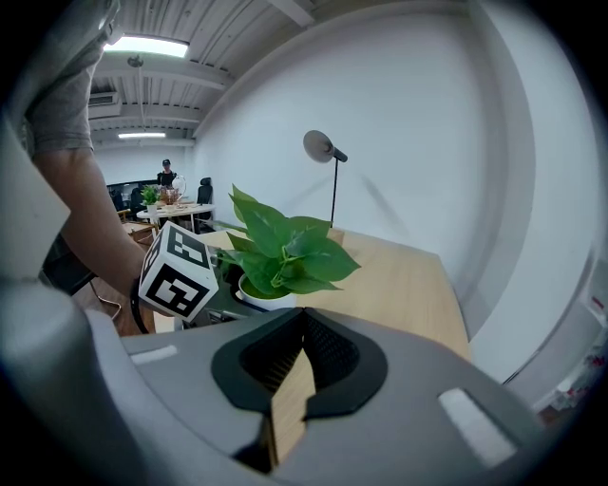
The range from the camera to the point at (265,224) is 0.16 m.
Comparing the point at (354,283) with the point at (300,162), the object at greater depth is the point at (300,162).
In this image, the depth of the point at (335,214) is roughly 0.96 m.
The 3D distance between the point at (413,301) and the point at (265,224) comes to 0.37 m.
The camera is separated from the point at (303,208) by 1.13 m.
Seen from the camera, the point at (296,275) lies at a depth of 0.21 m.
The distance from the camera to the point at (413,301) comes out to 0.28 m.
As the crow flies, the point at (300,162) to the point at (303,208) is 0.37 m.
